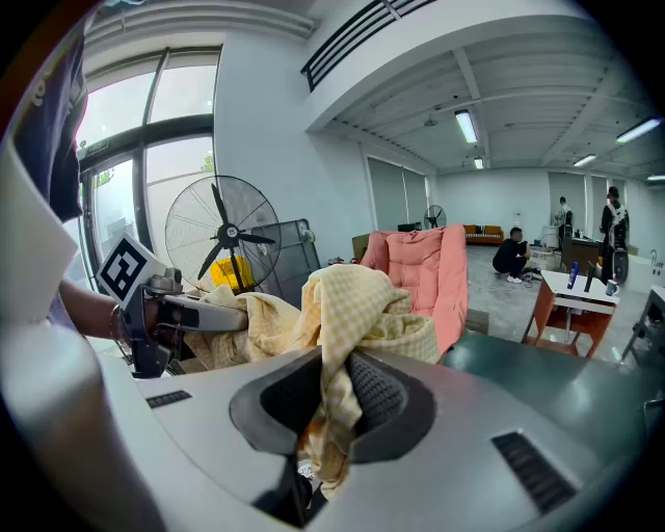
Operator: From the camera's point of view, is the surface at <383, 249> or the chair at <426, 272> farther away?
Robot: The surface at <383, 249>
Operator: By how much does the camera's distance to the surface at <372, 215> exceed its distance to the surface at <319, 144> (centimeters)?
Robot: 86 cm
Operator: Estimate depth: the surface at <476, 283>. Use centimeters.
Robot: 232 cm
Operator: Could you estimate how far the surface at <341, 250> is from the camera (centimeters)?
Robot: 243 cm
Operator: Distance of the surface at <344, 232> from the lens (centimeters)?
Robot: 243 cm
